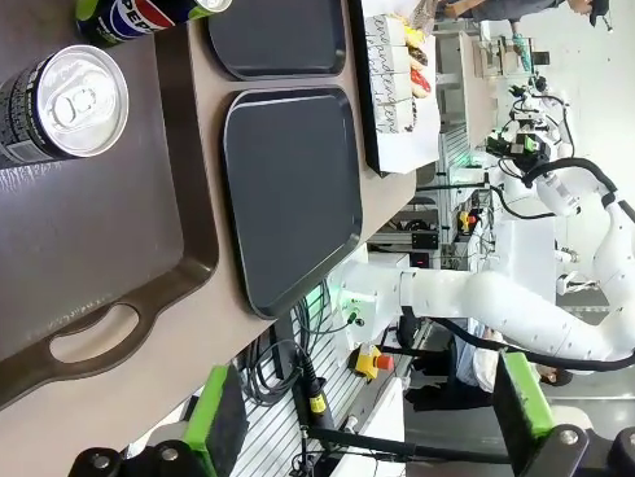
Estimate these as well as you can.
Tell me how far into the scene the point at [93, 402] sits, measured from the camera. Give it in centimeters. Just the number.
33.2
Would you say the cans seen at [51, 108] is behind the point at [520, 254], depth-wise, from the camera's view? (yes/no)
no
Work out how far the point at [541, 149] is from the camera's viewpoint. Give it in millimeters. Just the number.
965
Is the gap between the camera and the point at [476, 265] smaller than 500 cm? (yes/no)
yes
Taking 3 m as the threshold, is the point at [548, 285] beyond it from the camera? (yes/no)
no
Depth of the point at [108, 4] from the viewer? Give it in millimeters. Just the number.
268
